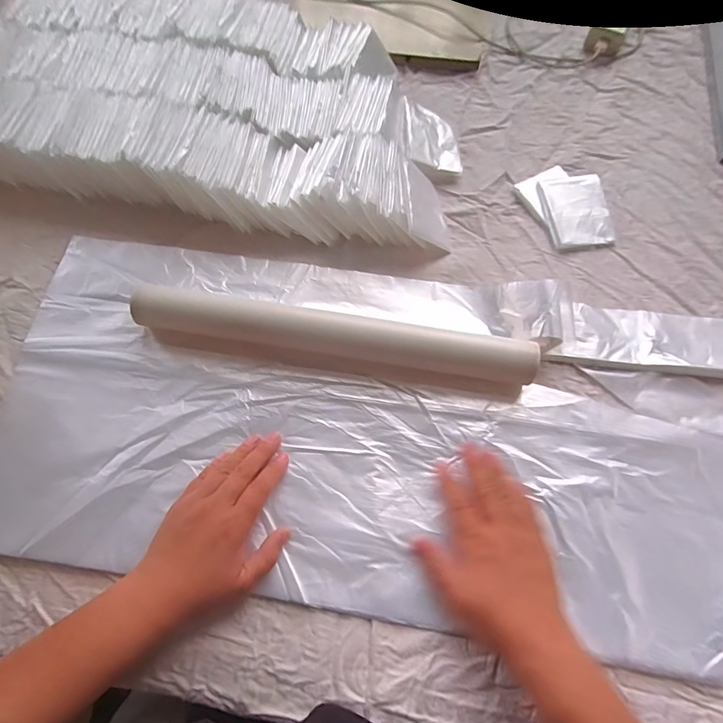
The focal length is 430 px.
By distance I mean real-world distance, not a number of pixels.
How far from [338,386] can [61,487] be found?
249mm

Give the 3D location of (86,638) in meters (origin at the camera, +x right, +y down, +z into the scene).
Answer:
(-0.180, 0.182, 0.260)

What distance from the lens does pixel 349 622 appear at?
1.041 feet

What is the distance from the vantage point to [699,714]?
0.30 m

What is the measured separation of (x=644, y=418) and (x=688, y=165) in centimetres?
33.1

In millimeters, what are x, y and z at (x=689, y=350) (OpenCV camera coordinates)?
(306, -8, 416)

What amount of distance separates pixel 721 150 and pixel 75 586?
790 millimetres

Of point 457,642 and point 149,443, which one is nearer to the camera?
point 457,642

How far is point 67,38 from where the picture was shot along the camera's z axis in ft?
1.58

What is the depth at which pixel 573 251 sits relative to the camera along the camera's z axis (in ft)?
1.53

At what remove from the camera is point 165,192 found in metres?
0.45

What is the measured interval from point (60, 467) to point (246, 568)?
18.6 centimetres

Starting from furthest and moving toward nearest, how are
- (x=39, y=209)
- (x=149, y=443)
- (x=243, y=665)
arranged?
1. (x=39, y=209)
2. (x=149, y=443)
3. (x=243, y=665)

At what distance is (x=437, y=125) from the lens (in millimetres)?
515

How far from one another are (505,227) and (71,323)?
0.45 meters

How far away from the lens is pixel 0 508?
1.089ft

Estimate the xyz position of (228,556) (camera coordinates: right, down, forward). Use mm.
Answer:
(-99, 145, 303)

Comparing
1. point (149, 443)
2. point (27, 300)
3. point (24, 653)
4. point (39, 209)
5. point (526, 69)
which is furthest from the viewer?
point (526, 69)

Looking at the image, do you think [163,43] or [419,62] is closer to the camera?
[163,43]

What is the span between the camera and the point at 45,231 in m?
0.46

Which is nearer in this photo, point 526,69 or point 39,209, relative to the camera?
point 39,209

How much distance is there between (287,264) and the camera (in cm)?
44.3

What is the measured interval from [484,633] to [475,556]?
1.99 inches
